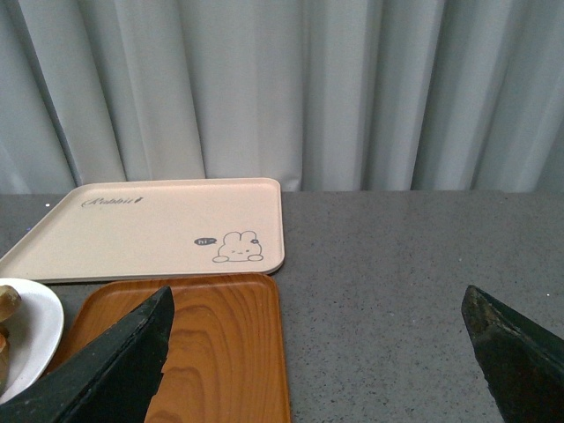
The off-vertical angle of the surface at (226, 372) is 90°.
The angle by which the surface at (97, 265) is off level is 0°.
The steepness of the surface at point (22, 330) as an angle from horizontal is 26°.
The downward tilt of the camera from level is 31°.
